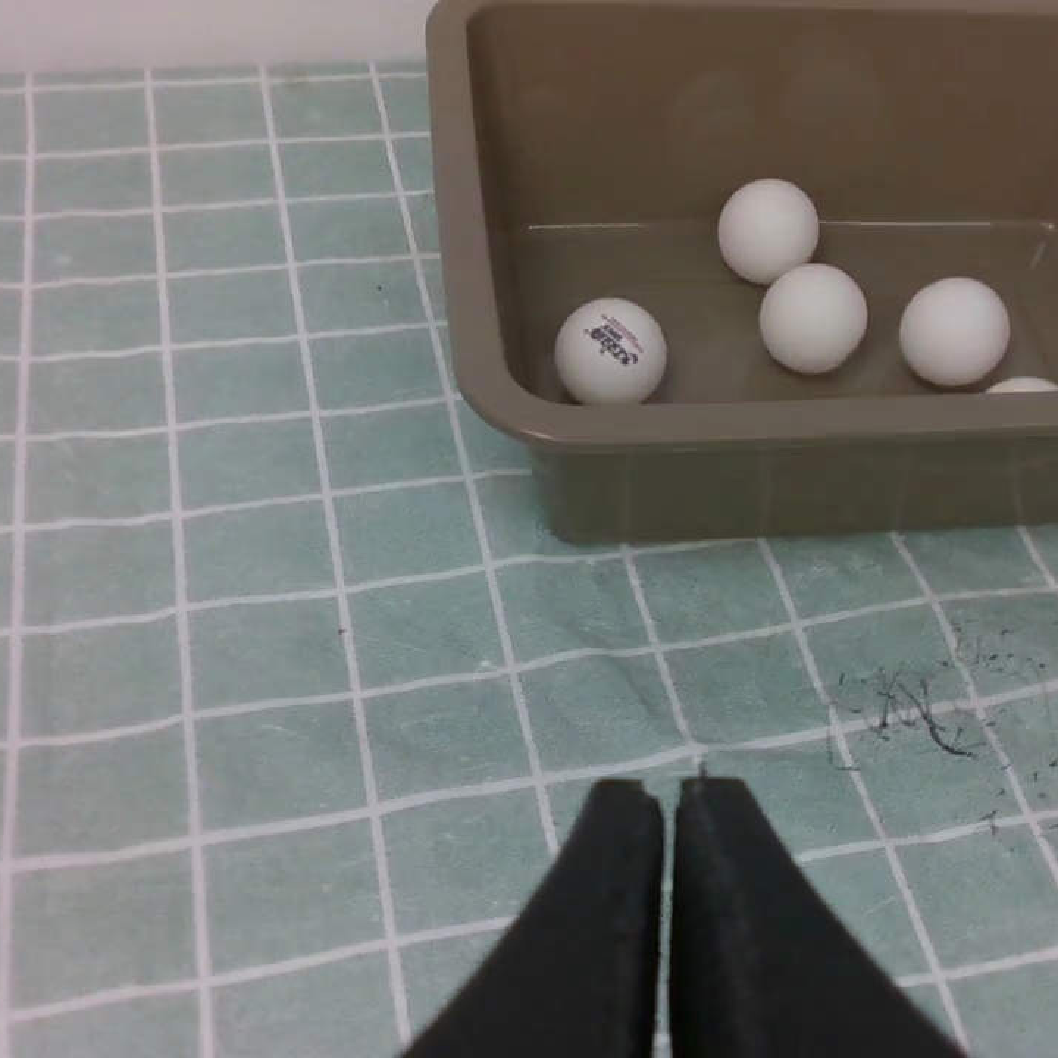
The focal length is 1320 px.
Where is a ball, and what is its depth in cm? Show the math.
Position in the image: (772, 222)
Edges: (723, 255), (811, 201)
Apparent size = sqrt((811 - 723)^2 + (255 - 201)^2) = 103 px
True size ≈ 4.0 cm
Depth = focal length * true size / apparent size = 1320 * 4.0 / 103 = 51.3 cm
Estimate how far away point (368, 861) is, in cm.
36.4
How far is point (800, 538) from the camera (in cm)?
45.6
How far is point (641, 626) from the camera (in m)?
0.42
